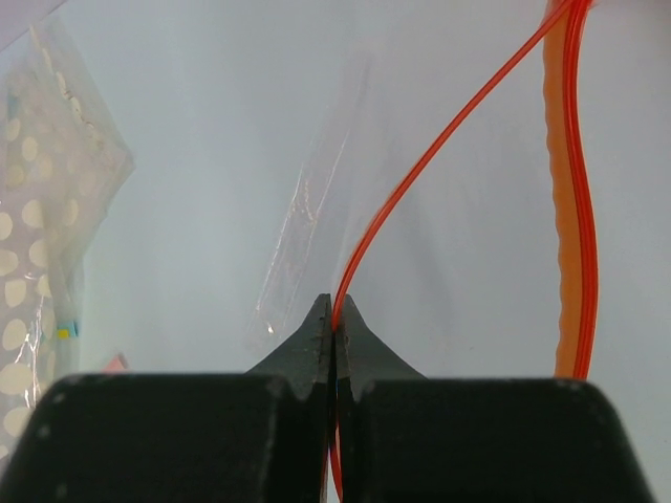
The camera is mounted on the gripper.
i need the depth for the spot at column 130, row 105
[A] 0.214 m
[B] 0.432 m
B
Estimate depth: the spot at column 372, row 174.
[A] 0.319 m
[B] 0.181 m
A
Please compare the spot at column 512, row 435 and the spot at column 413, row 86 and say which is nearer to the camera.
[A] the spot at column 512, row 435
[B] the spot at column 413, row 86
A
